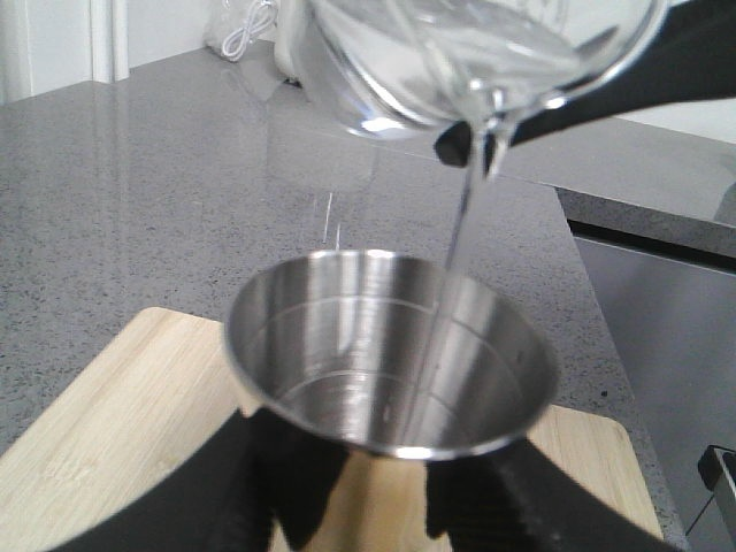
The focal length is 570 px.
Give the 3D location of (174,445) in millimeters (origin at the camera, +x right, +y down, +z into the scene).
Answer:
(-84, 84, 248)

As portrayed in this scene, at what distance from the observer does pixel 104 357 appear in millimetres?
287

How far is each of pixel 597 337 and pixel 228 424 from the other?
1.244ft

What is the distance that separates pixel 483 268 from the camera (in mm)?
488

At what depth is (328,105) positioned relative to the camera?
10.7cm

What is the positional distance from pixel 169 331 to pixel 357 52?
251 millimetres

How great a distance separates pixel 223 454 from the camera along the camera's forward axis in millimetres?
90

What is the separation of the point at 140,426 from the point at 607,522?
22.8cm

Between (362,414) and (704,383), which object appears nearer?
(362,414)

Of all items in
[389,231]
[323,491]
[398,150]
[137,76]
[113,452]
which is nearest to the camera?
[323,491]

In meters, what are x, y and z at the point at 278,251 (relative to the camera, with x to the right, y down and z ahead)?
(-0.071, -0.001, 0.450)

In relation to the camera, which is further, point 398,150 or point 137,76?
point 137,76

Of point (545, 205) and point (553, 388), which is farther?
point (545, 205)

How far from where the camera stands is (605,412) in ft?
1.145

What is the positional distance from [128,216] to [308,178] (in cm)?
19.7

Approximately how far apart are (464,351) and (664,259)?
72.1cm

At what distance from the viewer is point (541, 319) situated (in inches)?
17.07

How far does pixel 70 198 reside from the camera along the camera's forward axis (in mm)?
461

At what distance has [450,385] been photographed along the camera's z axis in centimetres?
13.8

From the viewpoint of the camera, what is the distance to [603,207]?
730mm

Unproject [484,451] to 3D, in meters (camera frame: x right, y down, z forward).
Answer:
(0.018, 0.031, 0.088)

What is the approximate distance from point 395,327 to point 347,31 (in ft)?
0.239

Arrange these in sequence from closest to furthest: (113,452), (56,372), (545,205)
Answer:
(113,452)
(56,372)
(545,205)
